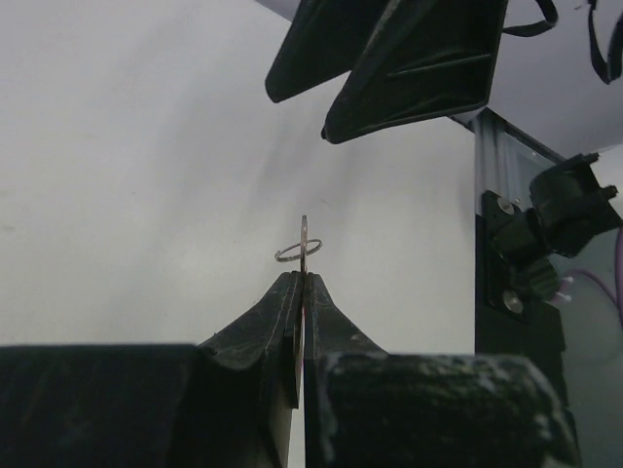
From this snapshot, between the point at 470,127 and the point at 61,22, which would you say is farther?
the point at 470,127

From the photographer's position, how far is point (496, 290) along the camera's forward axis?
46.4 cm

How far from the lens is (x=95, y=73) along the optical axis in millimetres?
384

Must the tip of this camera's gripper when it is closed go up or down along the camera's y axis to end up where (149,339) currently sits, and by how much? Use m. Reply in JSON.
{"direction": "down", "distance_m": 0.061}

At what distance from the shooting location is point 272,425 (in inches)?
2.58

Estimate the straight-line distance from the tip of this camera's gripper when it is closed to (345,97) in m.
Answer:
0.08

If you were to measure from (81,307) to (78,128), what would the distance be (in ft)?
0.57

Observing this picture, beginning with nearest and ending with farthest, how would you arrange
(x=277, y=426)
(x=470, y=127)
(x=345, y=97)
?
(x=277, y=426), (x=345, y=97), (x=470, y=127)

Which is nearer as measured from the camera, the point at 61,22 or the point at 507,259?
the point at 61,22

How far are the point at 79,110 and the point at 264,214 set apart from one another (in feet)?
0.65

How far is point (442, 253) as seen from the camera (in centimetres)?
46.6

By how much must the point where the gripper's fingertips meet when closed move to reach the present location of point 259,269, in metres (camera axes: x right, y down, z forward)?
(-0.047, 0.013, 0.203)

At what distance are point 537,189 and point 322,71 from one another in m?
0.34

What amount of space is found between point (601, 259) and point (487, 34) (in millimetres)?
610

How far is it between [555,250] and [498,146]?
293 millimetres

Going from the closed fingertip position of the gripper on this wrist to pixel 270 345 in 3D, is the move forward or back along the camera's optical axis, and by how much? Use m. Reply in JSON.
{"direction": "back", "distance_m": 0.071}

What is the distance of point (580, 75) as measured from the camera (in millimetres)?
595

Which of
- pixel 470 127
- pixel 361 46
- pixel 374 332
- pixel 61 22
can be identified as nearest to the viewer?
pixel 361 46

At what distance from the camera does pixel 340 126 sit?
164 millimetres

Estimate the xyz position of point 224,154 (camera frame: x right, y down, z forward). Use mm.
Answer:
(-96, -88, 401)

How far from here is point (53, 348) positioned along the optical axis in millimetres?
35

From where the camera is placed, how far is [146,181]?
349 millimetres

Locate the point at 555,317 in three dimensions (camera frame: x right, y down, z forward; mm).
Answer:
(313, 104, 492)

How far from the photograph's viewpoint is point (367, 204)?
1.489 ft

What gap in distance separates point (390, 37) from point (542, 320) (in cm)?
45.4

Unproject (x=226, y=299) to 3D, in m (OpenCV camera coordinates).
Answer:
(-0.076, 0.053, 0.325)

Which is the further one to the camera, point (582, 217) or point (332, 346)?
point (582, 217)
